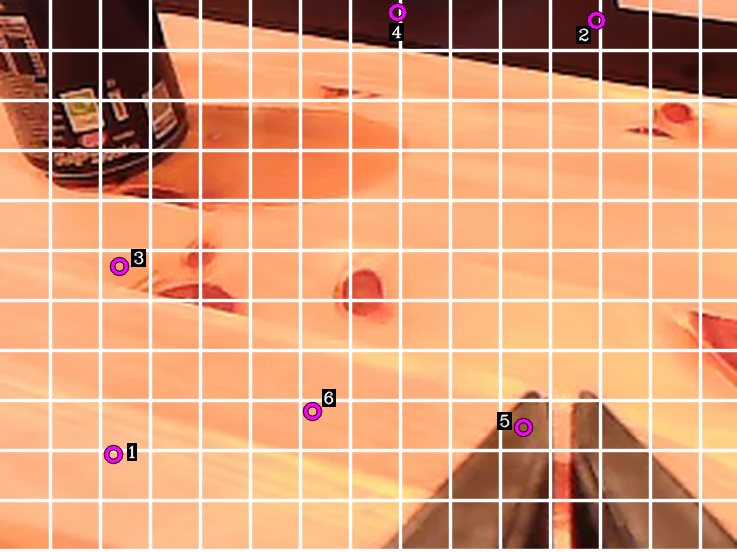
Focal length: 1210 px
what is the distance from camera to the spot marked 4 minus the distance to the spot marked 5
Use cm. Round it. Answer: about 41 cm
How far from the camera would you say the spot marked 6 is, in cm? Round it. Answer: about 38 cm
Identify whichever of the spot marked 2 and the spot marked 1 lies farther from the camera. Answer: the spot marked 2
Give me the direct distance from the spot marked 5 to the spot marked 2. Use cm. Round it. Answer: about 39 cm
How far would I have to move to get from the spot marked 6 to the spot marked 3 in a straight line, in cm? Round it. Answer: about 11 cm
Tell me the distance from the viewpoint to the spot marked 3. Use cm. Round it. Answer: about 45 cm
